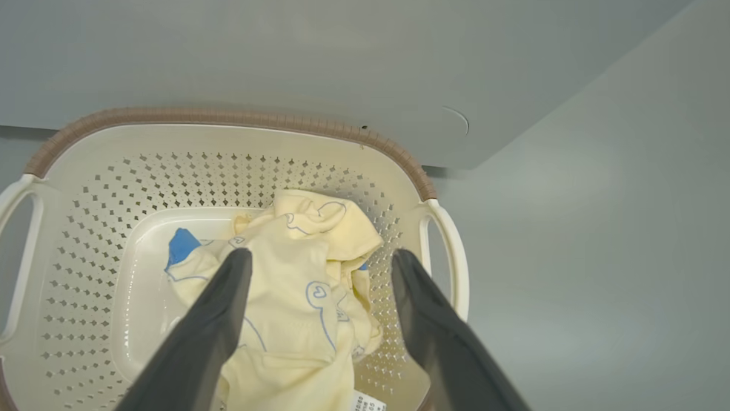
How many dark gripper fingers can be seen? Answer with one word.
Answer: Two
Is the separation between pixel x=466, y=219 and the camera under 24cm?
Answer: No
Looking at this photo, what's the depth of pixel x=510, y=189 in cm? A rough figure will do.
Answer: 49cm
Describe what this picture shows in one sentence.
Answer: Two dark gripper fingers reach over a cream plastic basket with a brown rim, which holds a crumpled pale yellow cloth with blue line patterns.
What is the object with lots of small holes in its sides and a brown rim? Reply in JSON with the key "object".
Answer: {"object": "laundry basket"}
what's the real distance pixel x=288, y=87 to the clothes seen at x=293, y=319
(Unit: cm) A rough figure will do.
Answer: 17cm
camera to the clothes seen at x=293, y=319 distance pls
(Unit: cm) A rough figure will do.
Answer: 22cm
